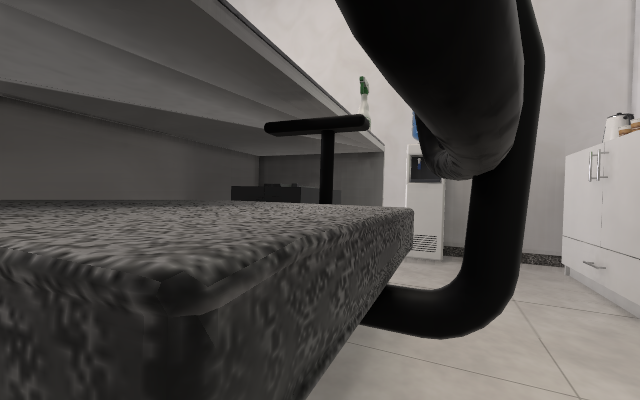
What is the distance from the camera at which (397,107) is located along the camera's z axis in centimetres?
279.9

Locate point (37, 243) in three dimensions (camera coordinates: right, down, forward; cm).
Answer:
(-7.7, 1.2, 7.8)

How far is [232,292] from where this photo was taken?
67 millimetres

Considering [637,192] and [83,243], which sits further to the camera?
[637,192]

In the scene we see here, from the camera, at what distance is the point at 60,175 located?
0.761m

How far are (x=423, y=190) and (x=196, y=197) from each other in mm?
1821

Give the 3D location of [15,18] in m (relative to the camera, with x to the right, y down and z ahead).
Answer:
(-0.375, -0.223, 0.353)

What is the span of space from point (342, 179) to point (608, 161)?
4.637ft

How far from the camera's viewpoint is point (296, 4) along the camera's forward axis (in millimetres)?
3244

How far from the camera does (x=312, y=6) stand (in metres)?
3.164

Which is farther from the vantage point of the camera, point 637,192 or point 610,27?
point 610,27

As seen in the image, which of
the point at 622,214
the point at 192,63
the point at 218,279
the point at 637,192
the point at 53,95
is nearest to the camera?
the point at 218,279

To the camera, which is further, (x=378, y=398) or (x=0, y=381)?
(x=378, y=398)

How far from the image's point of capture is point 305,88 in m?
0.566

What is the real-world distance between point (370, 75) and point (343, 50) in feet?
1.397

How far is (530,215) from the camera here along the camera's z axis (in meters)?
2.371

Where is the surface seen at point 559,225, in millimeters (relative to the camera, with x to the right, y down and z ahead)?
(1916, 204, 2294)

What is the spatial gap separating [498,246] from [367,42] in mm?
195

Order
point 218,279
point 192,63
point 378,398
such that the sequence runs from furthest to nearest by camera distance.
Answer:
point 378,398, point 192,63, point 218,279

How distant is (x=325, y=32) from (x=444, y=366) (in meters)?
3.231

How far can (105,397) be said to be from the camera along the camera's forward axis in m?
0.061

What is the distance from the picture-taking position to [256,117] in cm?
77.7

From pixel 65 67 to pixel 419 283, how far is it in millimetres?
1786
